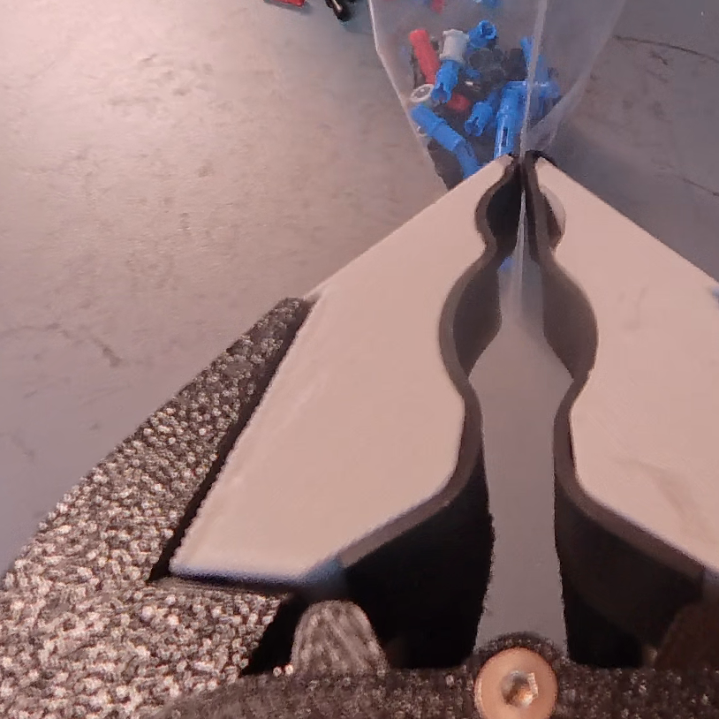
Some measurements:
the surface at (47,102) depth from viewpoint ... 22.7 cm
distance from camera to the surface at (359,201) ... 20.2 cm
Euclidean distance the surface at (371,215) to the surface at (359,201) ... 0.6 cm
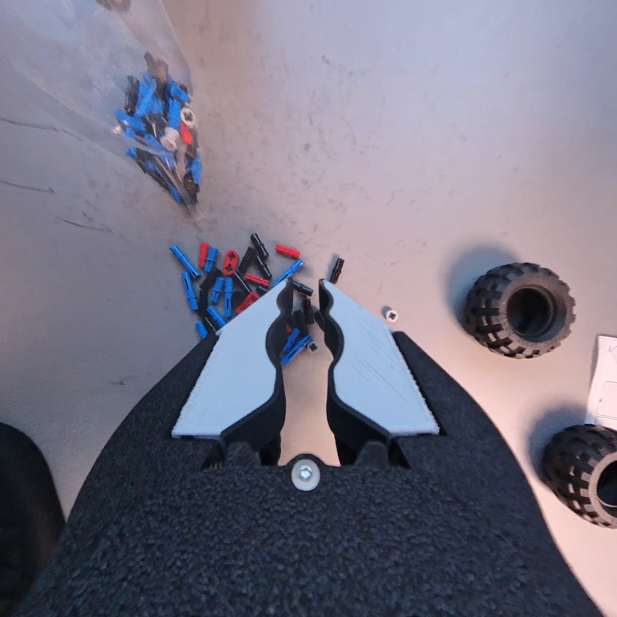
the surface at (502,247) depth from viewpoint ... 16.9 cm
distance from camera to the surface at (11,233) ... 15.7 cm
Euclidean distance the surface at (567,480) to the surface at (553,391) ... 5.0 cm
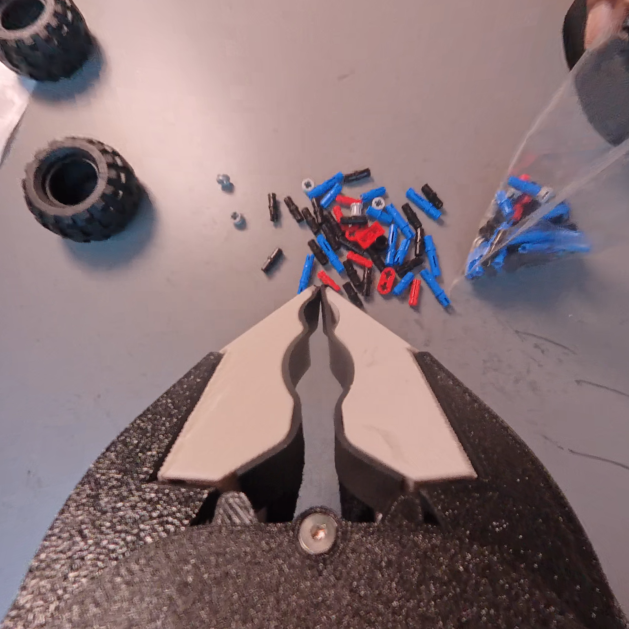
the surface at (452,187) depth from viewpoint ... 19.7 cm
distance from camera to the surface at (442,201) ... 19.5 cm
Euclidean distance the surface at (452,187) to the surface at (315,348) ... 12.6 cm
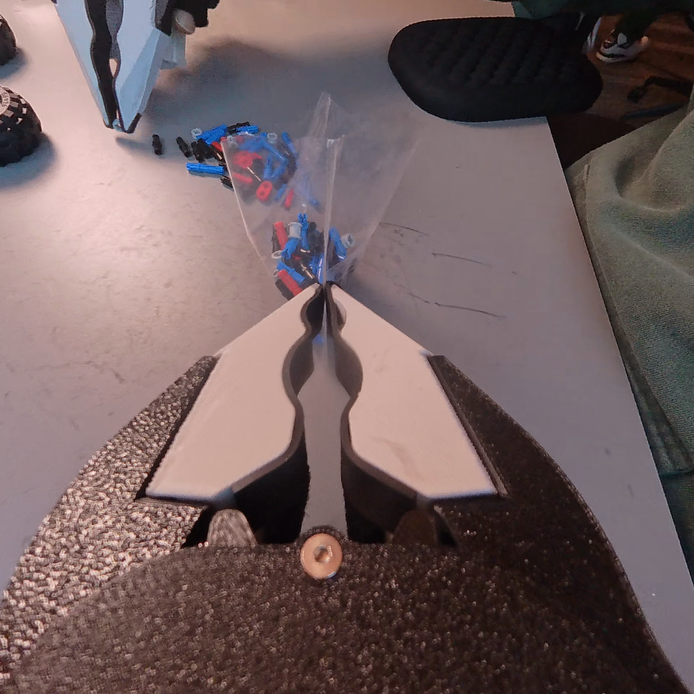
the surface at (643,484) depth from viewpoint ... 18.2 cm
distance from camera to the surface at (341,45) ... 31.8 cm
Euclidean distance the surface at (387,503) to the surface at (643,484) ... 17.6 cm
